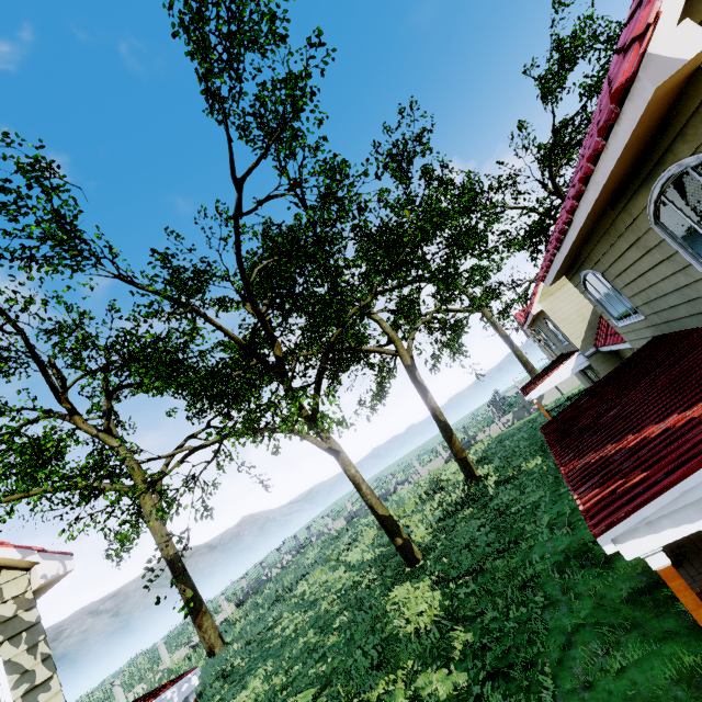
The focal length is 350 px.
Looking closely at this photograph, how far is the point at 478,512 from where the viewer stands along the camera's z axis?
1653 centimetres

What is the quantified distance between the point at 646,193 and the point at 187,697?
42.3 feet

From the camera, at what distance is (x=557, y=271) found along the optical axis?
29.3ft

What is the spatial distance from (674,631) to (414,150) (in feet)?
131

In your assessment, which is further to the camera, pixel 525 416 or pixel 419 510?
pixel 525 416

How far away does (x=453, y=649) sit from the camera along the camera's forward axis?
867 cm

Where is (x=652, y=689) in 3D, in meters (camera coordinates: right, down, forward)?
(4.38, 4.93, 5.11)

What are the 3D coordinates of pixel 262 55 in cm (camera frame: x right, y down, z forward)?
(-494, -1655, 1966)

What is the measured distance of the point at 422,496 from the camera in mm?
27016

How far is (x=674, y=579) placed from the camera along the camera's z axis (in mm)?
3123

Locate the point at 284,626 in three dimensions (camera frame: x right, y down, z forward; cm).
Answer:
(-361, 1502, 1911)

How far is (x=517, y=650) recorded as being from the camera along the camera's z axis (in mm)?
7371

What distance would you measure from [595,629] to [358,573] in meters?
15.7

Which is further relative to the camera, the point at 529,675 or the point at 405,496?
the point at 405,496

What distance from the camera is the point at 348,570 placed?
70.8 ft

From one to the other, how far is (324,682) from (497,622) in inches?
248

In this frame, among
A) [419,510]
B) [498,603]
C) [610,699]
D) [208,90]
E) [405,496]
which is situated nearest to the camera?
[610,699]

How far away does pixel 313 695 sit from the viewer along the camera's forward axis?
1035cm

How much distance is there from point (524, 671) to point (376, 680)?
440cm

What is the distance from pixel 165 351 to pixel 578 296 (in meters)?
27.3

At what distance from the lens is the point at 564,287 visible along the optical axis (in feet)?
54.2

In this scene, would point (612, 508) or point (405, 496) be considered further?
point (405, 496)

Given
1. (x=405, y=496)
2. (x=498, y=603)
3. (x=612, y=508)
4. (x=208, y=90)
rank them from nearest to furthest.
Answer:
(x=612, y=508) < (x=498, y=603) < (x=208, y=90) < (x=405, y=496)
